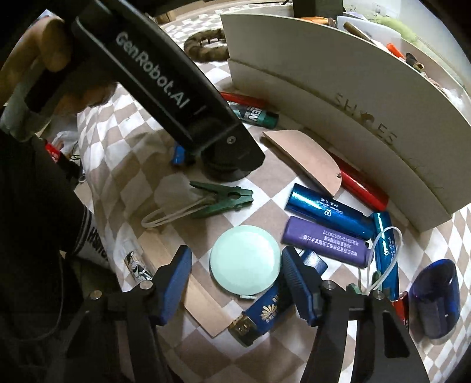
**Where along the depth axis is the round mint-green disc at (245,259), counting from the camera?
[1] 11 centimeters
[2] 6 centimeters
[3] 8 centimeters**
1

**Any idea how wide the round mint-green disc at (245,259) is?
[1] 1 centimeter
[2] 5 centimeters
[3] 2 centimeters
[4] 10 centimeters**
2

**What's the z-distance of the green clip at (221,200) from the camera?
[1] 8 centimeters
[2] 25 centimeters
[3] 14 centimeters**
3

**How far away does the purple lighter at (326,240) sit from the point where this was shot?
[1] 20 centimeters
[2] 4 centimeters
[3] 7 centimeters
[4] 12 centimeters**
4

